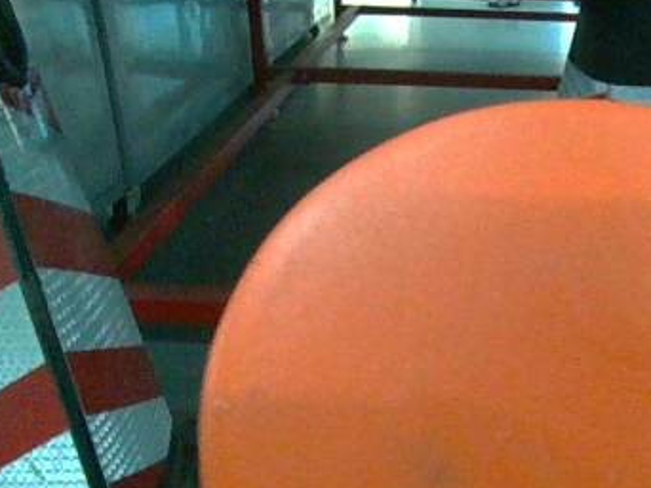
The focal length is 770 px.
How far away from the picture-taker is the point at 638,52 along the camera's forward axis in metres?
0.57

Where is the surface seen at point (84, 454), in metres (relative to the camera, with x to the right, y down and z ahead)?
(-0.202, 0.179, 0.666)

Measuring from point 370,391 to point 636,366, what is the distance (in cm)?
2.5

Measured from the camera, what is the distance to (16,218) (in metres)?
0.61

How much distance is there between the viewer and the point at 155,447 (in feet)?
2.57

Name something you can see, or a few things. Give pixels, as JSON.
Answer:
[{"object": "round orange disc", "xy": [619, 439]}]

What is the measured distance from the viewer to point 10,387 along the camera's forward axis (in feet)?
2.11

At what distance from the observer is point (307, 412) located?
73mm

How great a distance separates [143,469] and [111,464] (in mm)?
67

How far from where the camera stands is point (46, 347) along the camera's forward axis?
0.64 m

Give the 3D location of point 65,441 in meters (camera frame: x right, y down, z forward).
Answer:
(-0.216, 0.166, 0.661)

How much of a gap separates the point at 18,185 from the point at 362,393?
58.9 centimetres

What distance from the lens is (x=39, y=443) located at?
66.0 centimetres

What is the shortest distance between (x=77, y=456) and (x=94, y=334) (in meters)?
0.10

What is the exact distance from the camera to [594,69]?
59.4cm
